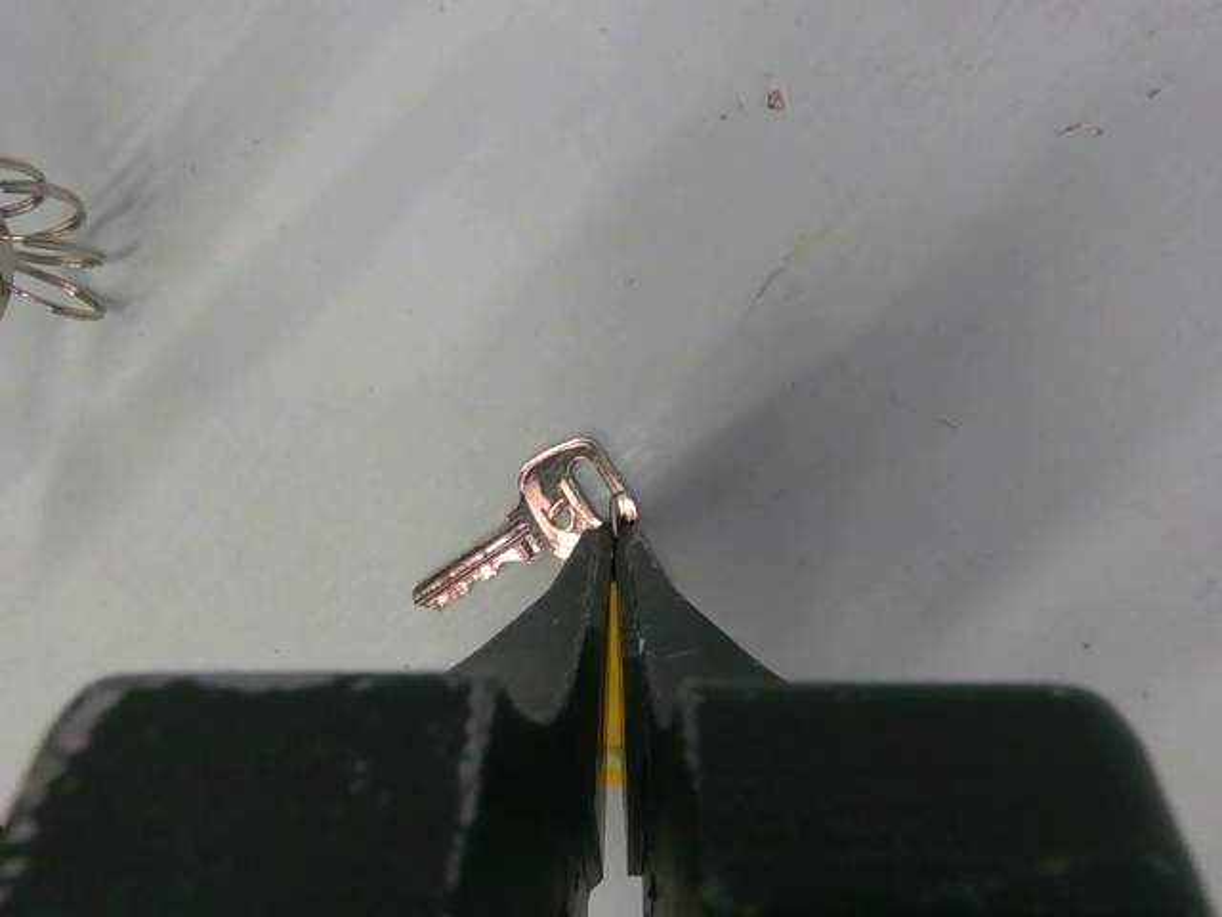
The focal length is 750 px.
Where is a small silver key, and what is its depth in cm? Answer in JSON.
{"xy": [548, 516], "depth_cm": 16.0}
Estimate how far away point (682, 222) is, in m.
0.15
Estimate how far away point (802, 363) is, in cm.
15.2
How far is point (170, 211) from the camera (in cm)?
17.0
